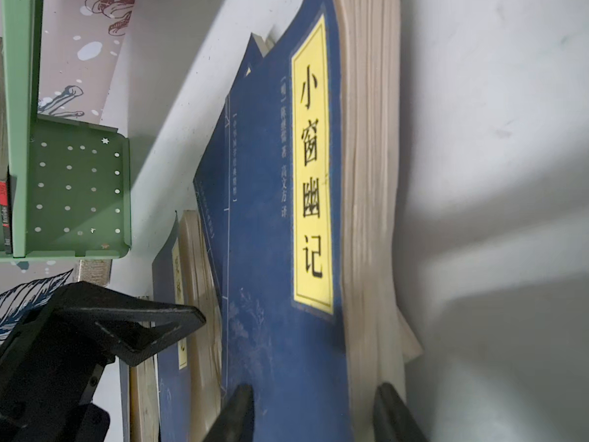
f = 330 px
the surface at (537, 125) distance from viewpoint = 8.6 cm
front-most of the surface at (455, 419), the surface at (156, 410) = The surface at (455, 419)
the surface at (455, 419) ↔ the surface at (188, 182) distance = 27.3 cm
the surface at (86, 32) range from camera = 64.1 cm
